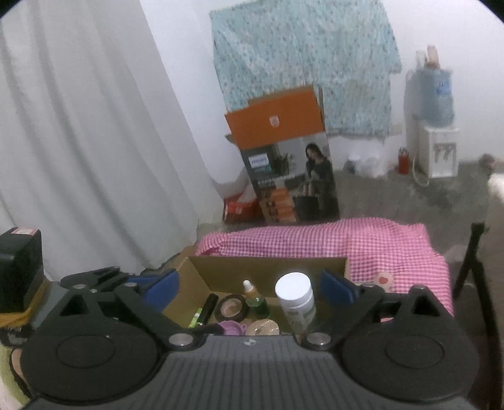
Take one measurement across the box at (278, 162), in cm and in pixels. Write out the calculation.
Real span ≈ 41.2 cm
Opposite edges: (247, 171), (329, 150)
Apparent span = √((329 − 247)² + (171 − 150)²) = 85 px
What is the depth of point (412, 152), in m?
1.335
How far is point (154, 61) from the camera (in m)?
1.050
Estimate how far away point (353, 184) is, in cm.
146.2
